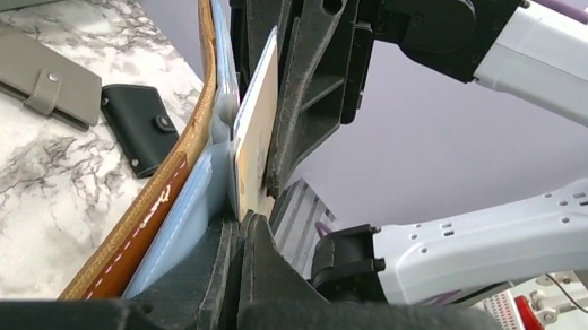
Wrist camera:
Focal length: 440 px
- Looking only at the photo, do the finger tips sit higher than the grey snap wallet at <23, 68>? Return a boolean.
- False.
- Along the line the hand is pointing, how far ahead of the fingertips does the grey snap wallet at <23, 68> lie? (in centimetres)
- About 23.3 cm.
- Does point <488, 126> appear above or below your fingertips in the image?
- In the image, point <488, 126> is above the fingertips.
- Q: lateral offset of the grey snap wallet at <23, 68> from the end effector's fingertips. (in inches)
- Just about 7.9 in left.
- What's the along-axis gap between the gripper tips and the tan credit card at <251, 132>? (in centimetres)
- That'd be 0.6 cm.
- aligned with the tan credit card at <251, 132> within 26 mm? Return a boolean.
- False
